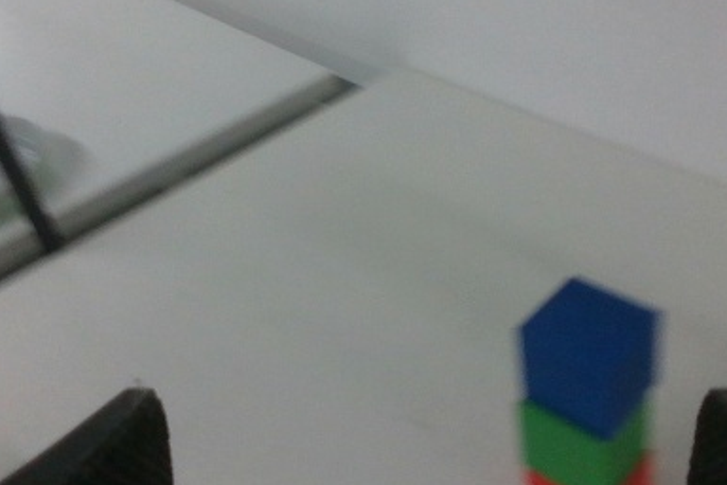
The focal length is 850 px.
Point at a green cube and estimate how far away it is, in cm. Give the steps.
Pixel: (587, 463)
Edge pixels: (525, 453), (640, 453)
Size in pixels = 640 - 525 = 115 px
Actual size: about 5.9 cm
Distance from the camera = focal length * actual size / size in pixels = 850 * 5.9 / 115 = 43.6 cm
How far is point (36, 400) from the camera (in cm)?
61.5
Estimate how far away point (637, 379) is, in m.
0.415
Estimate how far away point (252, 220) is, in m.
0.766
